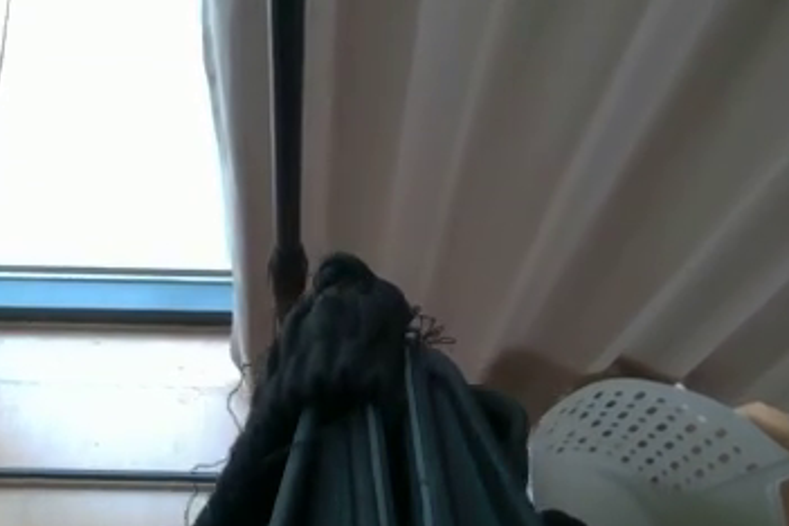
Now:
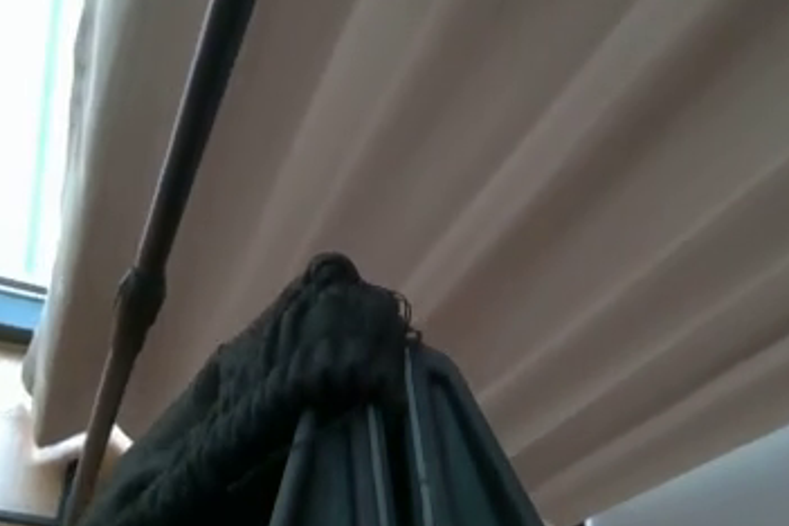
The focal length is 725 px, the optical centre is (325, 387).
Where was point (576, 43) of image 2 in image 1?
out of view
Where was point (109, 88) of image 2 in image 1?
[234, 91]
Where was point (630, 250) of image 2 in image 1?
out of view
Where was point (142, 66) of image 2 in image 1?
[256, 63]
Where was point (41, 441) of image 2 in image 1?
hidden
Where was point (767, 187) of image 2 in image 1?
out of view
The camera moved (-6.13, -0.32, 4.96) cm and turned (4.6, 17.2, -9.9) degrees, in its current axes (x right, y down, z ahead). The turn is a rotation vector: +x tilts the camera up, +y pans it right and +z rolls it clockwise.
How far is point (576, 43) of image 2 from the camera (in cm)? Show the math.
Same point in image 1: out of view, so can't triangulate
Estimated depth ≈ 56.4 cm
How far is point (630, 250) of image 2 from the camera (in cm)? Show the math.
Same point in image 1: out of view, so can't triangulate
Estimated depth ≈ 74.3 cm
